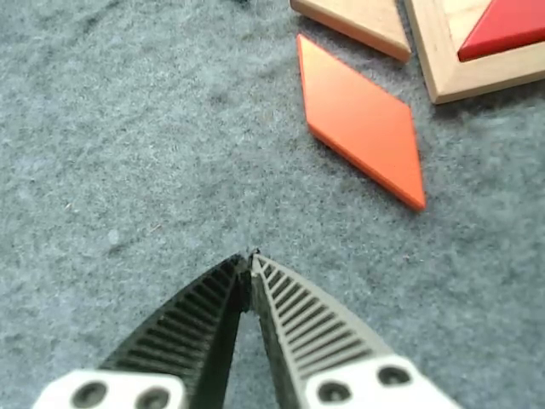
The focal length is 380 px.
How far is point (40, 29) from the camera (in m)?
0.168
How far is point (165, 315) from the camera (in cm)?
9.8
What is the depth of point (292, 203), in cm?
14.1
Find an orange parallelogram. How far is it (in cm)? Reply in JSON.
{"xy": [362, 119], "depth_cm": 13.0}
